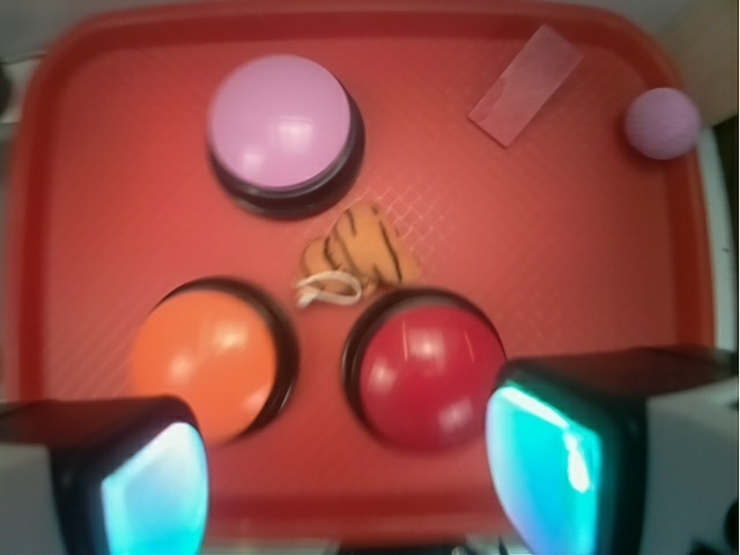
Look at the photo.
Determine the additional camera distance of pixel (456, 105) over pixel (205, 325). Give it in centimetres. -> The distance from the camera to pixel (456, 105) exceeds that to pixel (205, 325) by 4.2 cm.
I need to know: is pixel (361, 29) nearer the camera than pixel (372, 427) is? Yes or no? -> no
In this picture, how far from the camera is pixel (692, 84)? Give it in centimetres. -> The camera is separated from pixel (692, 84) by 21.2 cm.
From this vantage point, how far off is pixel (609, 168)? Give it in centimetres. -> The estimated depth of pixel (609, 168) from the camera is 22.5 cm.
Camera distance of pixel (693, 80)? Give it in centimetres. -> In this image, the depth of pixel (693, 80) is roughly 21.0 cm.
Estimate the real-world distance between pixel (372, 427) and pixel (456, 105). Give it in centimetres. -> The direct distance between pixel (372, 427) and pixel (456, 105) works out to 18.7 cm.
